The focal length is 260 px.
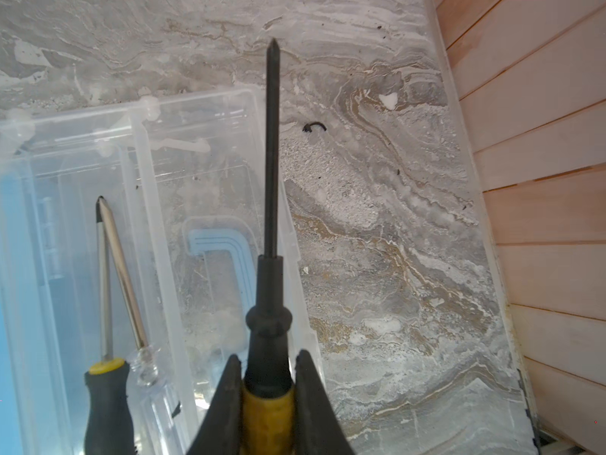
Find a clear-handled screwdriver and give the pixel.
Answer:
(126, 276)

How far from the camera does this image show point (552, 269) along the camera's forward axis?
328 millimetres

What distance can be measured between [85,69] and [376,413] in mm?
420

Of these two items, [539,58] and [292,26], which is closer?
[292,26]

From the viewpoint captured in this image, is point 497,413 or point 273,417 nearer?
point 273,417

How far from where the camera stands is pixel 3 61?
189 mm

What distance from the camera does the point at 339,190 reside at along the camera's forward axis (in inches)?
10.62

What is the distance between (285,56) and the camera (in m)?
0.26

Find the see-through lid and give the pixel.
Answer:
(191, 118)

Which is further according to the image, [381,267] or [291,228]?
[381,267]

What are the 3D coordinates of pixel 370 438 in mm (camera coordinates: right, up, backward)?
(62, -190, -262)

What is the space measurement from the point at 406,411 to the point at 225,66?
14.58 inches

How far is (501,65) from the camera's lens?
1.079 ft

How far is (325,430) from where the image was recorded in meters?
0.06

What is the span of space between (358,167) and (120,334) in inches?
10.79

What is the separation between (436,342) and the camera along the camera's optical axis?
28.7 centimetres

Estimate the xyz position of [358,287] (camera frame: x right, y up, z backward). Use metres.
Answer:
(0.053, -0.056, -0.269)

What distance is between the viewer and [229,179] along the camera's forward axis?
240mm

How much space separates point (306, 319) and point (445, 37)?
15.58 inches
